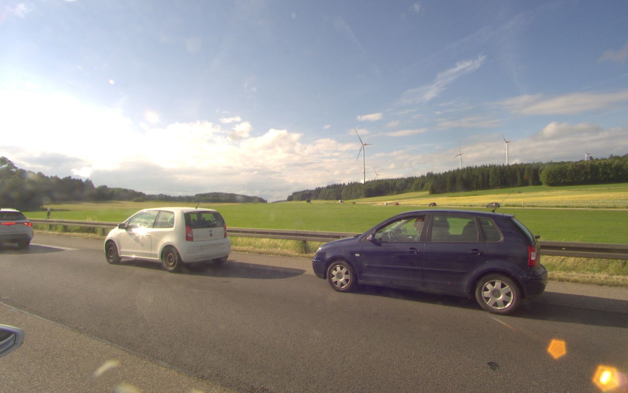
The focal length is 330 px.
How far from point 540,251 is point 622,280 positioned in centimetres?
357

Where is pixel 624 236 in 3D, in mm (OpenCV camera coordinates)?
(25315, 3161, 26657)

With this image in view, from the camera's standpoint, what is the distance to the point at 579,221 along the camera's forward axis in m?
44.6

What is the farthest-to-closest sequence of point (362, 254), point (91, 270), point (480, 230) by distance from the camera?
point (91, 270) → point (362, 254) → point (480, 230)

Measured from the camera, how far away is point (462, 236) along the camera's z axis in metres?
5.96

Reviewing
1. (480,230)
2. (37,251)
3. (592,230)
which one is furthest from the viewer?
(592,230)

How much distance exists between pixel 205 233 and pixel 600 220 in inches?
2234

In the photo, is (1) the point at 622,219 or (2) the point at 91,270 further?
(1) the point at 622,219

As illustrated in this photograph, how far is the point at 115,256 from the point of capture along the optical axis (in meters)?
8.58

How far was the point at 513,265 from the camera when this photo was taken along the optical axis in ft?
14.7

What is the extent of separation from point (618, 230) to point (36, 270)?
44.0 m

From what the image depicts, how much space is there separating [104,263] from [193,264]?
7.75 ft

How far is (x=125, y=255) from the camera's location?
8455 millimetres

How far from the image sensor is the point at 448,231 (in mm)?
5606

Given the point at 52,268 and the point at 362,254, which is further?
the point at 52,268

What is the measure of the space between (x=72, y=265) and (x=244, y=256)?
4.37 metres

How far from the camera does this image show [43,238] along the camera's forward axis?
15.3 metres

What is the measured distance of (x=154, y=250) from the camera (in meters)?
7.90

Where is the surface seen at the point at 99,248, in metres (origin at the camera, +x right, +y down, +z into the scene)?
(-7.70, 1.80, 11.87)

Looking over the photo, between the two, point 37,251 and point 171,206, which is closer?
point 171,206

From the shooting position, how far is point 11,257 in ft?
32.2

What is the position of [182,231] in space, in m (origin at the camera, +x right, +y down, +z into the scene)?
(-3.01, 0.77, 7.54)

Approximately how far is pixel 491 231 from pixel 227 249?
5953mm
